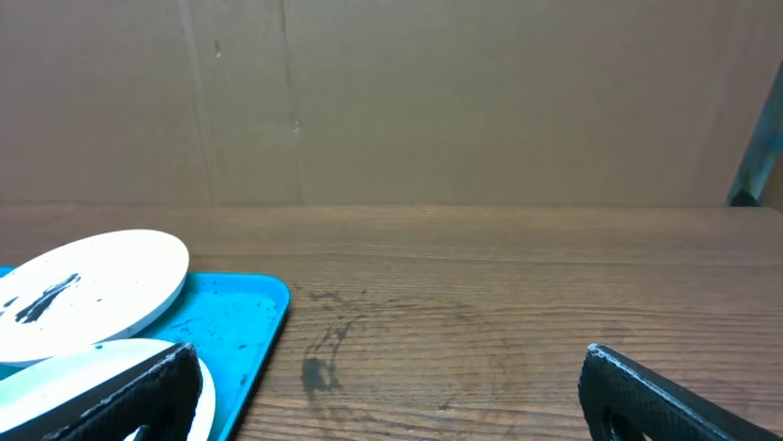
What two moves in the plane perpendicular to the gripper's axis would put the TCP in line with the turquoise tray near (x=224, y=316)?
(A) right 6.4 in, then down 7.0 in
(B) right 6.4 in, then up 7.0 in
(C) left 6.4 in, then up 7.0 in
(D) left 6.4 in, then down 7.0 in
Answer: (D) left 6.4 in, then down 7.0 in
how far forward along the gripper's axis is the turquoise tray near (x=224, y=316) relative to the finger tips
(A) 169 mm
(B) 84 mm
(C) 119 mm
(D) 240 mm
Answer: (D) 240 mm
